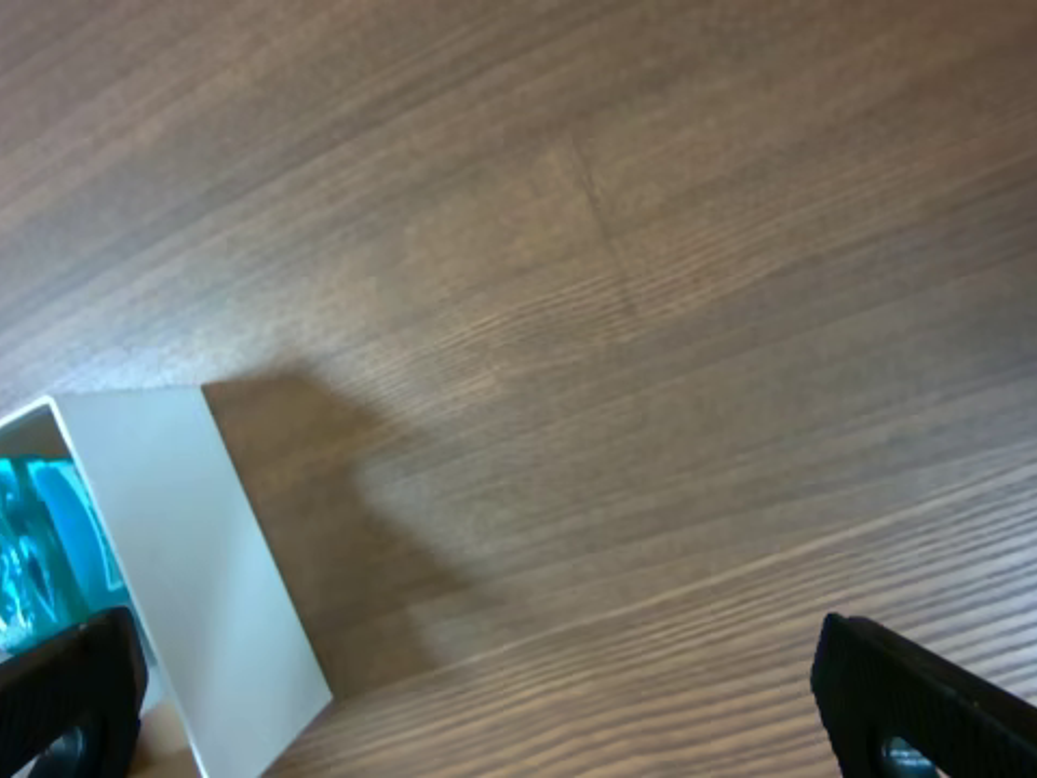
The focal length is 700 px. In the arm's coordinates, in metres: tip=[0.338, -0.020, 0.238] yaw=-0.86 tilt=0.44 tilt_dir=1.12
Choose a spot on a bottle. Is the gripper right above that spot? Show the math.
Bottle: pixel (16, 569)
Where the gripper would land: (596, 445)
Offset right in the image ~ -0.201 m
Offset up in the image ~ -0.036 m
Image right, in the arm's axes = (cos(yaw), sin(yaw)) = (cos(-0.86), sin(-0.86)) = (0.652, -0.758)
Image up, in the arm's axes = (-sin(yaw), cos(yaw)) = (0.758, 0.652)
Move = offset right * image right + offset up * image up = -0.201 * (0.652, -0.758) + (-0.036) * (0.758, 0.652) = (-0.158, 0.129) m
Goal = tip + move = (0.338, -0.020) + (-0.158, 0.129) = (0.180, 0.109) m
Distance to move = sqrt((-0.158)**2 + 0.129**2) = 0.204 m
Lined up (within 0.02 m)? 0.204 >= 0.02, so no
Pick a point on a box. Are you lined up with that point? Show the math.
Box: pixel (236, 677)
Where the gripper would land: (596, 445)
Offset right in the image ~ -0.155 m
Offset up in the image ~ -0.102 m
Image right, in the arm's axes = (cos(yaw), sin(yaw)) = (cos(-0.86), sin(-0.86)) = (0.652, -0.758)
Image up, in the arm's axes = (-sin(yaw), cos(yaw)) = (0.758, 0.652)
Move = offset right * image right + offset up * image up = -0.155 * (0.652, -0.758) + (-0.102) * (0.758, 0.652) = (-0.178, 0.051) m
Goal = tip + move = (0.338, -0.020) + (-0.178, 0.051) = (0.160, 0.031) m
Distance to move = sqrt((-0.178)**2 + 0.051**2) = 0.185 m
Lined up (within 0.02 m)? 0.185 >= 0.02, so no
